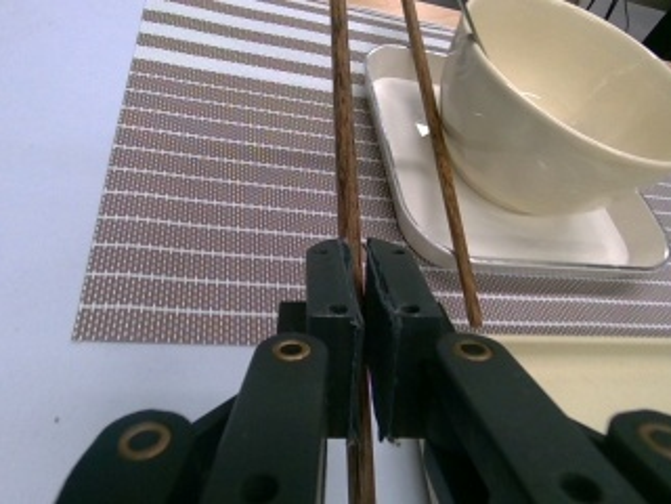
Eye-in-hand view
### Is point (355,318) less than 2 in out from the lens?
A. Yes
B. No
B. No

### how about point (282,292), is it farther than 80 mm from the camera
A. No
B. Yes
B. Yes

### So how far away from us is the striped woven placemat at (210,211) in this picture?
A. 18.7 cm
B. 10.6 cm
A. 18.7 cm

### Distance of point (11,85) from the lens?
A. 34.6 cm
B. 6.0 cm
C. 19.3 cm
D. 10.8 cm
C. 19.3 cm

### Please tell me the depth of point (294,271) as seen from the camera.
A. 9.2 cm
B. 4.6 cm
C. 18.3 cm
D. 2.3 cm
C. 18.3 cm

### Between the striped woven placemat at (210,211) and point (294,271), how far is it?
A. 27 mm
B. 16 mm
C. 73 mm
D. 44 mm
D. 44 mm

